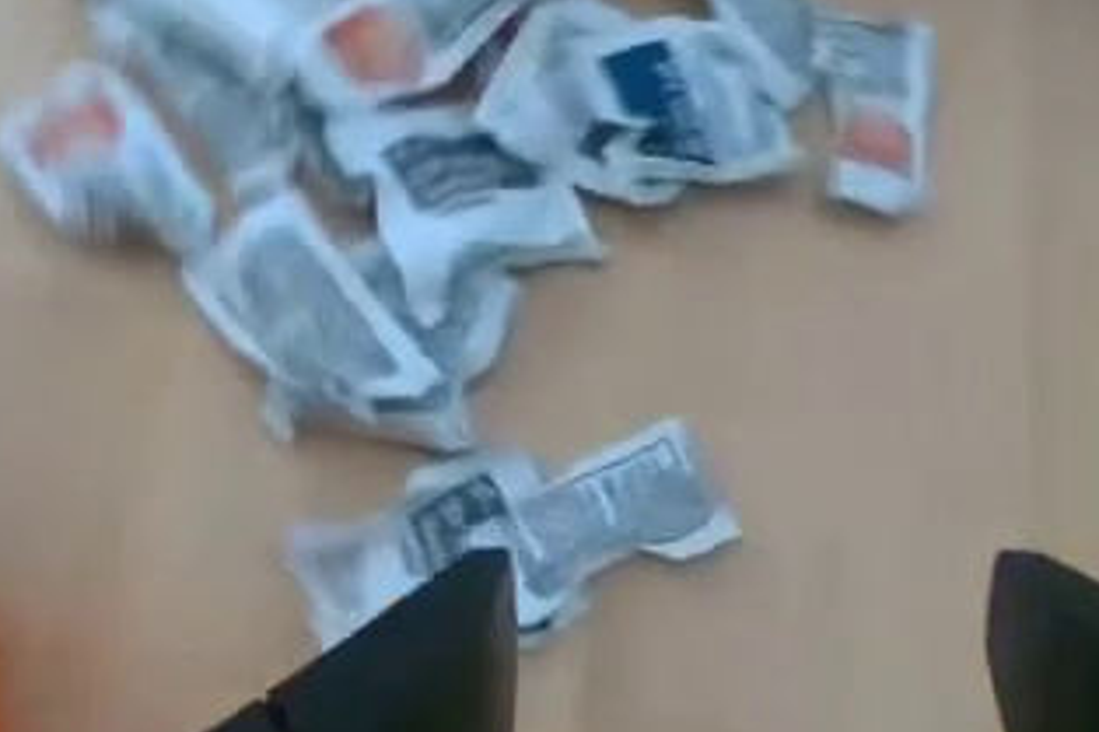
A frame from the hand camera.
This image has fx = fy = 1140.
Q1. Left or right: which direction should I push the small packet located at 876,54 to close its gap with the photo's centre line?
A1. left

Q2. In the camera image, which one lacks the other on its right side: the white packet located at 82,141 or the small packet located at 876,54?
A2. the small packet

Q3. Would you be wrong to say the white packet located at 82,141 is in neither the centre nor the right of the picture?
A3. no

